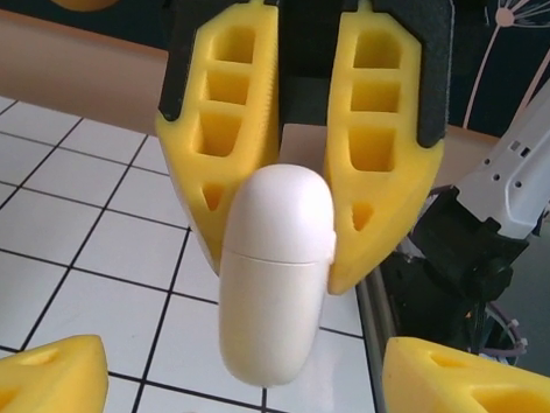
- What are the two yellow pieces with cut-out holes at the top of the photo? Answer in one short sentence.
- They are the fingers of a robot gripper.
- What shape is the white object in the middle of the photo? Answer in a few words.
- A capsule with rounded ends
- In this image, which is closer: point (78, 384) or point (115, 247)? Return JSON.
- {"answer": "point (78, 384)"}
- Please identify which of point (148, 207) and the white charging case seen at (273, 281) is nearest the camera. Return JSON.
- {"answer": "white charging case seen at (273, 281)"}
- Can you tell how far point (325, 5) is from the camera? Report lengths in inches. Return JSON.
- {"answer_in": 5.3}
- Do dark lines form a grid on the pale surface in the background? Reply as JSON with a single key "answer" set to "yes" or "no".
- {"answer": "yes"}
